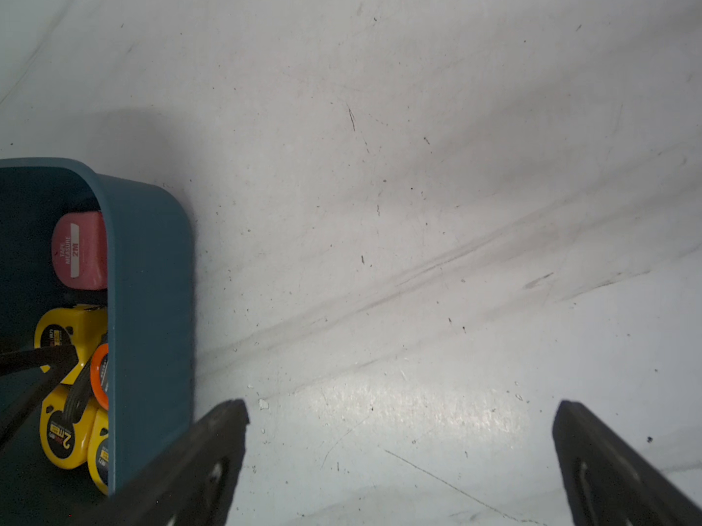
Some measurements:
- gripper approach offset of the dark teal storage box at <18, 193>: 17.1 cm
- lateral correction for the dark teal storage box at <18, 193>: left
